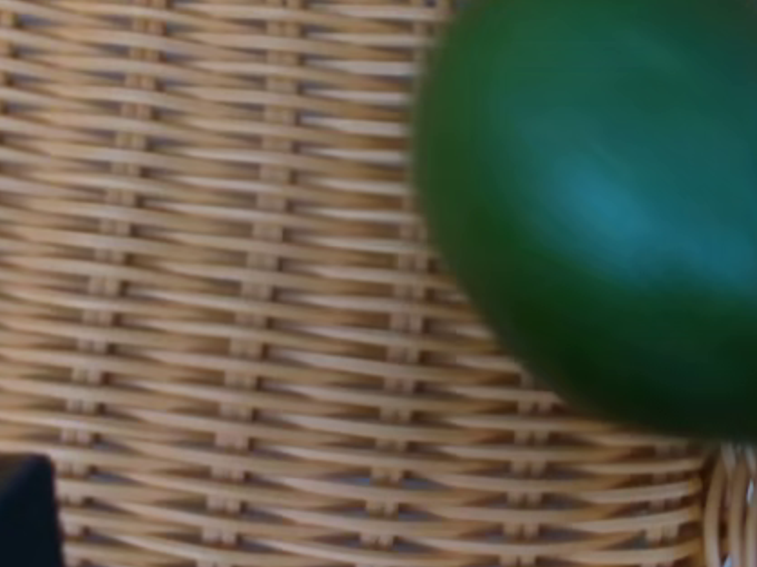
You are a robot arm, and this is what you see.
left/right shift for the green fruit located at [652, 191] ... 2.8 centimeters to the right
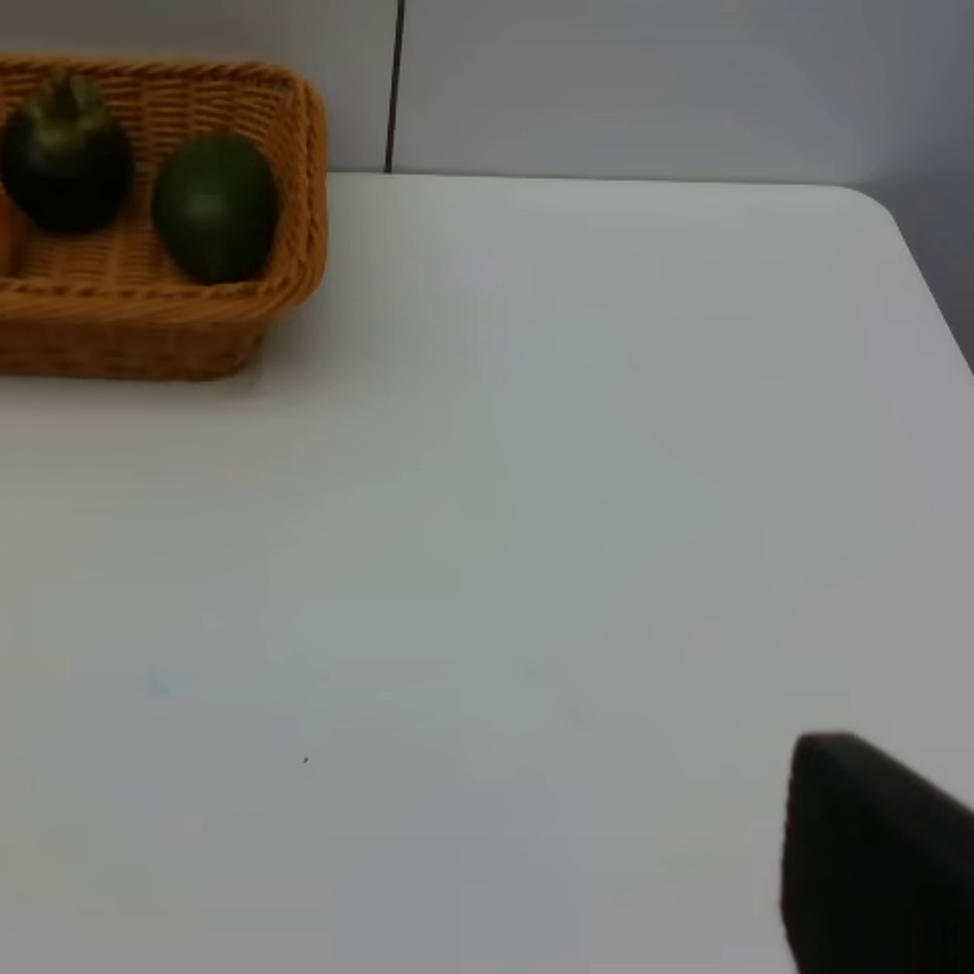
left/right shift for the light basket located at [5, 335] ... 13.9 centimeters to the left
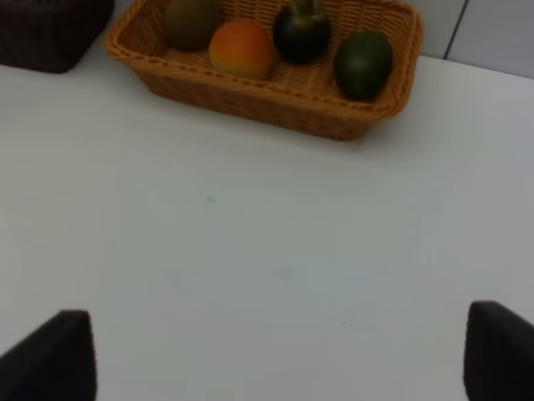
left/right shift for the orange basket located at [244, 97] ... 2.0 centimeters to the left
